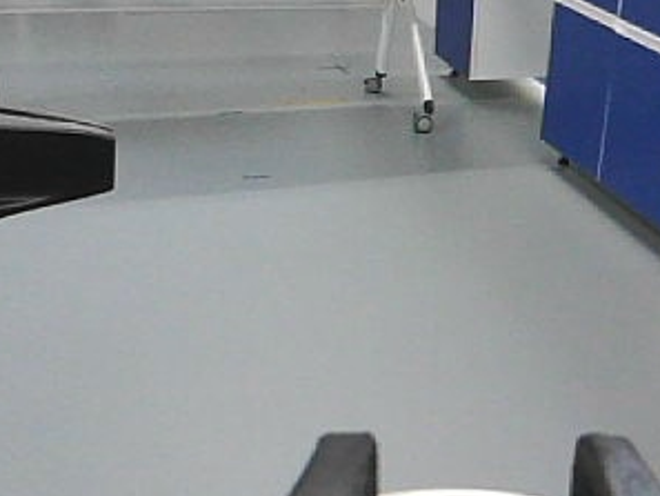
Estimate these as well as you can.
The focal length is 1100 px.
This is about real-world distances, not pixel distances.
Operator: how far apart point x=185, y=299 and point x=294, y=425
Robot: Around 0.6 m.
Operator: What's the z-distance of point x=294, y=425 from the camera?
Robot: Around 2.0 m.
Operator: From the camera's viewpoint, is point x=85, y=348 closer in than point x=212, y=156?
Robot: Yes.
Operator: How far does the camera sit from point x=316, y=245?
Robot: Around 2.7 m.
